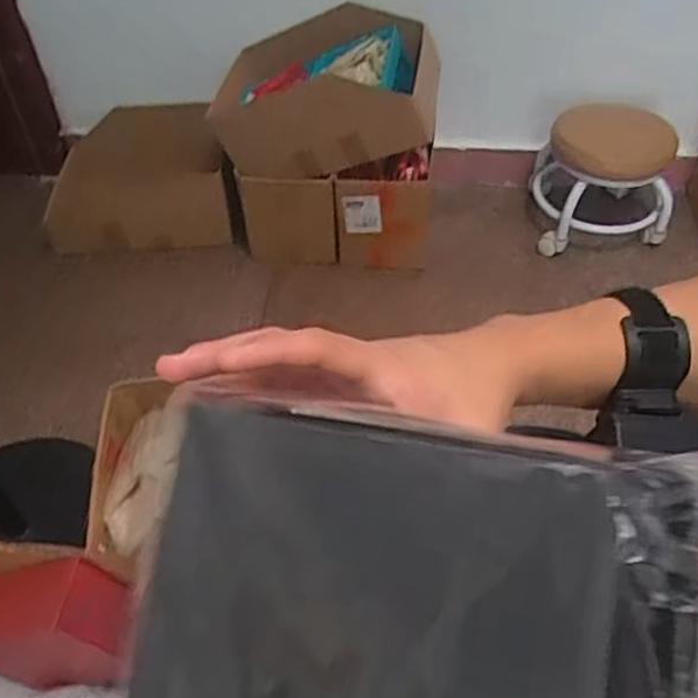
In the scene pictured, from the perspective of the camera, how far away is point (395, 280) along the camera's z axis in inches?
65.09

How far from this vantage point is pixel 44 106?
180.3 cm

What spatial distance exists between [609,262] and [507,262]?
254 mm

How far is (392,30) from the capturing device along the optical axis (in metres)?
1.506

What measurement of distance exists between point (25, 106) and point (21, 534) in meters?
1.171

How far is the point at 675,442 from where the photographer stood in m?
0.380

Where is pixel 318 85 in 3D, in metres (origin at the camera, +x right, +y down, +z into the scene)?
(-0.059, -0.503, 1.338)

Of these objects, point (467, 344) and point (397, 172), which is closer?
point (467, 344)

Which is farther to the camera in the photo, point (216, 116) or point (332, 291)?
point (332, 291)

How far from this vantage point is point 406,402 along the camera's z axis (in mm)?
325

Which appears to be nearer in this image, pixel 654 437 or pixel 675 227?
pixel 654 437

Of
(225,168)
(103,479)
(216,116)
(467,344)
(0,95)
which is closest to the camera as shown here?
(467,344)

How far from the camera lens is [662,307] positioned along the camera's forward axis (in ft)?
1.267

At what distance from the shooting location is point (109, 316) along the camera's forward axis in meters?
1.441

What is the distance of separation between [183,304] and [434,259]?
0.573m

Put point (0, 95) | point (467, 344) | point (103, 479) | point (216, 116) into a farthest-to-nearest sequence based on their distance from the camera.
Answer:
point (0, 95) > point (216, 116) > point (103, 479) > point (467, 344)

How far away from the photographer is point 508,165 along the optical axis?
1872mm

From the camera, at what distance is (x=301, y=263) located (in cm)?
163.4

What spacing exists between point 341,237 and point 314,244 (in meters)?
0.065

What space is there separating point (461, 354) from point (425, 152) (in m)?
1.243

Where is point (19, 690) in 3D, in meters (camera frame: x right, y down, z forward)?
(-0.344, 0.356, 0.730)

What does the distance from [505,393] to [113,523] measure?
81.2cm

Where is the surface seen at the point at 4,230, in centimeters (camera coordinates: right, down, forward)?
(-90.8, -31.2, 184.6)
